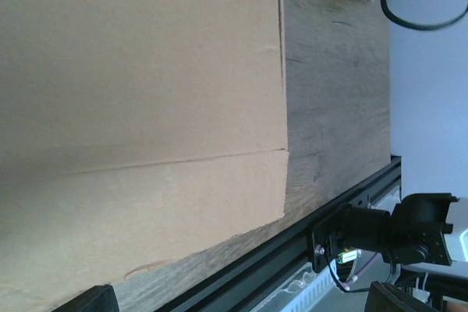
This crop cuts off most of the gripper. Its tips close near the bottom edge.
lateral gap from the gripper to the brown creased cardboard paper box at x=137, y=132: left 0.053 metres
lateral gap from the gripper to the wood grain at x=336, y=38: right 0.137 metres
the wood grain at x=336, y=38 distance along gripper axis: 0.414 metres
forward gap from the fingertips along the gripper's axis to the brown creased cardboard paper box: 0.083 metres
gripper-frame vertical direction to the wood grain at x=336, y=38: up
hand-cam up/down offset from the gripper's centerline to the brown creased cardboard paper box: up 0.032 metres
